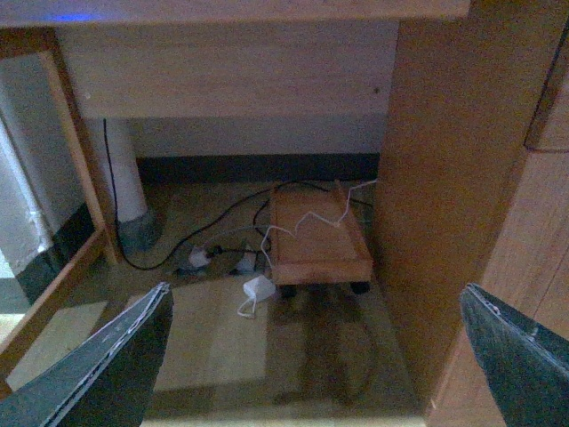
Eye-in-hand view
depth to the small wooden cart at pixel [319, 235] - 103.8 cm
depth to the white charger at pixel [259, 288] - 88.5 cm
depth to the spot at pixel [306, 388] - 68.3 cm
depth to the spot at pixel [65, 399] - 6.1 cm
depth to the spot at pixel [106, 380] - 7.0 cm
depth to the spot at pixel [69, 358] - 7.0 cm
